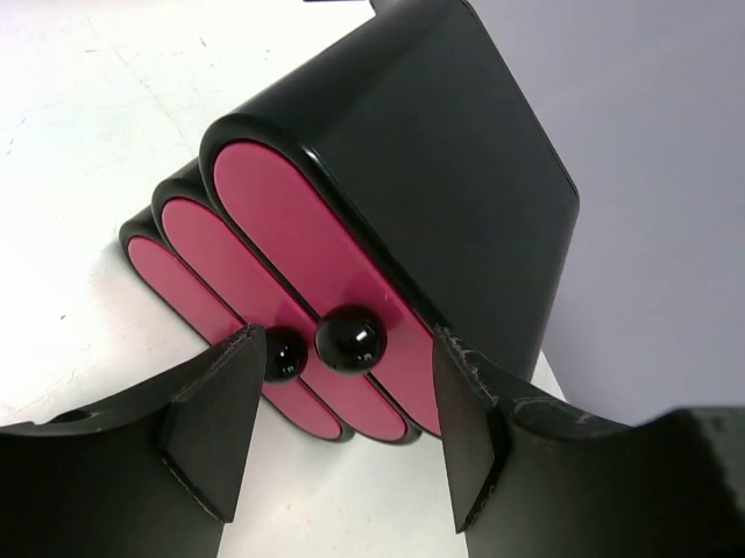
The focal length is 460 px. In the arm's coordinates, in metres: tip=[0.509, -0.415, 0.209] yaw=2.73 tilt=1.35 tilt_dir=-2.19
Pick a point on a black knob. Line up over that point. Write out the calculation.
Black knob: at (350, 336)
Spot straight below the gripper: (154, 393)
Offset right in the image ≈ 0.022 m
Offset up in the image ≈ 0.009 m
Image right, in the arm's axes = (cos(yaw), sin(yaw)) = (cos(2.73), sin(2.73)) = (-0.916, 0.400)
Image up, in the arm's axes = (-sin(yaw), cos(yaw)) = (-0.400, -0.916)
Move = offset right × image right + offset up × image up = 0.022 × (-0.916, 0.400) + 0.009 × (-0.400, -0.916) = (-0.024, 0.001) m
Goal = tip + move = (0.509, -0.415) + (-0.024, 0.001) = (0.485, -0.414) m
Distance to move = √((-0.024)² + 0.001²) = 0.024 m
Already lined up (within 0.02 m)? 0.024 ≥ 0.02, so no
